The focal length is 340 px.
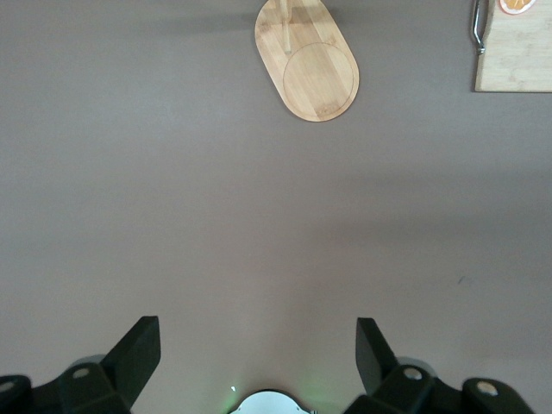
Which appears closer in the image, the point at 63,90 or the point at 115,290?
the point at 63,90

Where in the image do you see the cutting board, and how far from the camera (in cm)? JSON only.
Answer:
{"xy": [517, 47], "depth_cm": 54.5}

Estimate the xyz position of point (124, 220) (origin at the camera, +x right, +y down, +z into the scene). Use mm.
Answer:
(-297, 19, 643)

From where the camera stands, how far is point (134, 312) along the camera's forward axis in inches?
27.00

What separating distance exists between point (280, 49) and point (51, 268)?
2.014 feet

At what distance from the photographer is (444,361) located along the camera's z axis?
69.3cm

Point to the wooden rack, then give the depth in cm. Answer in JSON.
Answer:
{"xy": [306, 59], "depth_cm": 56.3}

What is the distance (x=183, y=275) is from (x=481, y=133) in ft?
2.028

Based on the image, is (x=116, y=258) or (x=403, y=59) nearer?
(x=403, y=59)

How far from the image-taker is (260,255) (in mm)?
652

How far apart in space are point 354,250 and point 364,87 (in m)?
0.299

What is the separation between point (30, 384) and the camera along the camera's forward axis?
10.4cm

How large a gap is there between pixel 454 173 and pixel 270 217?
0.349m

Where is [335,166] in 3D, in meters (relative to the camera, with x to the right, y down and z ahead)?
(0.103, -0.080, 0.611)

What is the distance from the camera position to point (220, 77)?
58.2cm

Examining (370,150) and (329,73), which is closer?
(329,73)

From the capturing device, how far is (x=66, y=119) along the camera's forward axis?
1.982 feet

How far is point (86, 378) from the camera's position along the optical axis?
0.334ft

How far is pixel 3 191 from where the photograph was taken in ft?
2.086
